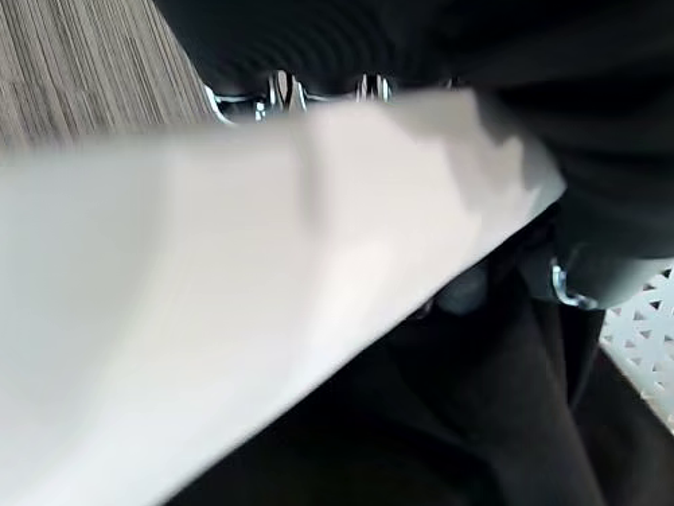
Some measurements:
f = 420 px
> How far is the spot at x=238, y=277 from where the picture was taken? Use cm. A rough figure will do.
Around 6 centimetres
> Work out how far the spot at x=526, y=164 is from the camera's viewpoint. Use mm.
Around 76 millimetres
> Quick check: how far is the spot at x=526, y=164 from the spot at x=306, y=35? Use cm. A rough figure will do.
Around 5 centimetres
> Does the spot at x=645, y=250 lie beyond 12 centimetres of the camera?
Nope
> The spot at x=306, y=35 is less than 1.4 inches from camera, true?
Nope
